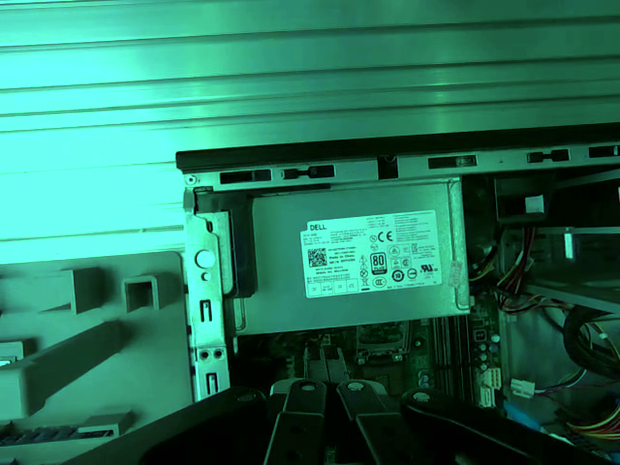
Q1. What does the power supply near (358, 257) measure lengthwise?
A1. Tip to tip, the power supply near (358, 257) measures about 0.118m.

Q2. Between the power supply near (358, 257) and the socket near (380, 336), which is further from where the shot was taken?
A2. Of the socket near (380, 336) and the power supply near (358, 257), the camera is farther from the socket.

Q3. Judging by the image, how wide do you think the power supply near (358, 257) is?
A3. To grasp the power supply near (358, 257), the gripper must open about 0.078m.

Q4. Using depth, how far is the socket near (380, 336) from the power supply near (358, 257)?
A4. The socket near (380, 336) and the power supply near (358, 257) sit about 0.170m from each other.

